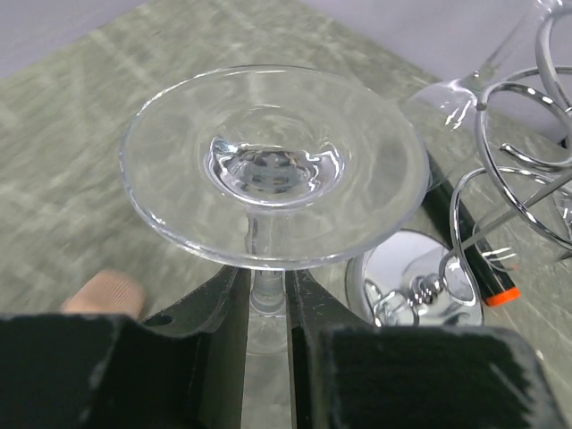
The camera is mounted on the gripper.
The picture puts the marker at <477, 268> at a depth of 37.5 cm.
The distance from the camera to the spot at pixel <550, 357> is 36.9 cm.
Seen from the camera, the spot at pixel <49, 70> lies at a depth of 38.2 cm.
As far as I can tell, the spot at pixel <128, 56> is 42.6 cm from the camera.
Straight-line distance, the marker at <477, 268> to the spot at pixel <117, 114>: 42.3 cm.
A straight line from the spot at pixel <49, 70> to the spot at pixel <550, 357> would be 62.6 cm long.
The range from the camera to the spot at pixel <62, 26> is 39.6 cm.
